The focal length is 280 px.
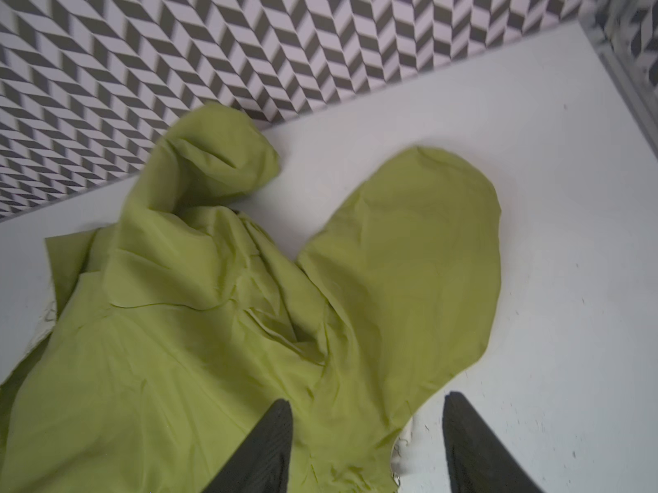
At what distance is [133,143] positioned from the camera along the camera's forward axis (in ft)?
1.493

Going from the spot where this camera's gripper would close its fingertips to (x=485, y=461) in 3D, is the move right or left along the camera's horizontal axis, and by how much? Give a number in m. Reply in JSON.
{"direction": "right", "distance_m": 0.028}

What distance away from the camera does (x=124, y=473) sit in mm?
335

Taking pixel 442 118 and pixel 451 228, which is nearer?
pixel 451 228

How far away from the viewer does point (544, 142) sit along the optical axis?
0.318 metres

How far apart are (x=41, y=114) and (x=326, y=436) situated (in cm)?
53.6

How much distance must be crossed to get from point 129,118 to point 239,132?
16.5 centimetres

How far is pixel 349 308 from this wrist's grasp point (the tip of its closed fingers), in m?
0.189

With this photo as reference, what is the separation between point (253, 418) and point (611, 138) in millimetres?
481

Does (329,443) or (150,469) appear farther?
(150,469)

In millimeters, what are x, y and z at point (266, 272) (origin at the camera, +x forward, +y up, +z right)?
(315, -29, -68)

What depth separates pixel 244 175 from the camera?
39.7 centimetres

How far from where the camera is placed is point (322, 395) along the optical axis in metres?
0.258

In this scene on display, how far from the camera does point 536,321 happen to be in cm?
26.5

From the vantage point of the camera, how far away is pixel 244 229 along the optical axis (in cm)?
34.5

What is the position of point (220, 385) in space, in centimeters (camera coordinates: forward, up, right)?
(27.4, -12.7, -10.5)

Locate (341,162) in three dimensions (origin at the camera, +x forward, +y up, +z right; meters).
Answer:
(0.402, 0.113, 0.022)

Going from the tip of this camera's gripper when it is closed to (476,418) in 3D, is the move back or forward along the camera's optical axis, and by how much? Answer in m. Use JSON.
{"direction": "back", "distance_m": 0.026}

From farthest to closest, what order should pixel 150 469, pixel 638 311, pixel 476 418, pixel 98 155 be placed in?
pixel 98 155 > pixel 150 469 > pixel 638 311 > pixel 476 418

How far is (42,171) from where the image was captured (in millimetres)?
500

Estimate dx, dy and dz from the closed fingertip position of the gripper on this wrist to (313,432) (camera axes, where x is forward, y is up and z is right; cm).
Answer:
(16.3, -11.0, -2.0)

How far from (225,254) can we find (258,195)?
131mm

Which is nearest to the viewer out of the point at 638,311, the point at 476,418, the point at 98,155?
the point at 476,418

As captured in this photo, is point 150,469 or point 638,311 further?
point 150,469

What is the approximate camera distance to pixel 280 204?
0.410 m

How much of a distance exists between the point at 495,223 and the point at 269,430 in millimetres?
285

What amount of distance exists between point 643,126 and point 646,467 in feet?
1.083
